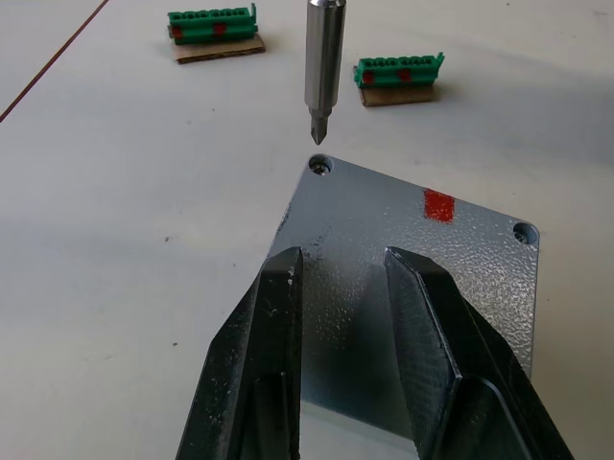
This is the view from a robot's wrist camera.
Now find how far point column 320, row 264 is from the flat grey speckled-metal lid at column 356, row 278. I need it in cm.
1.0
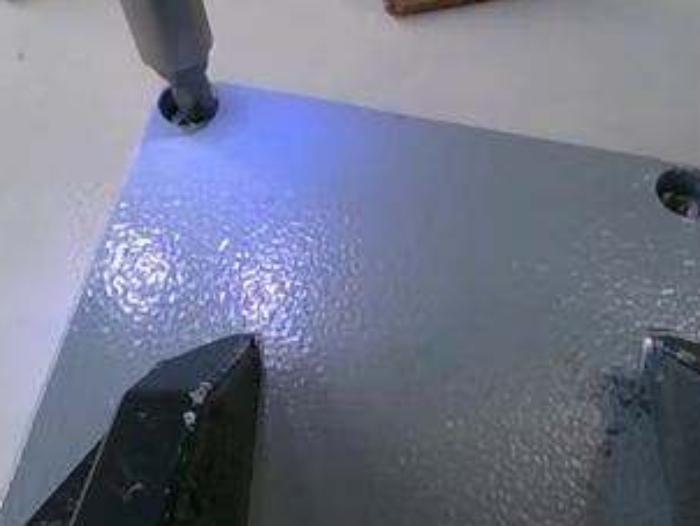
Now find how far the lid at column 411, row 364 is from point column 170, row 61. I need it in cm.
4.7
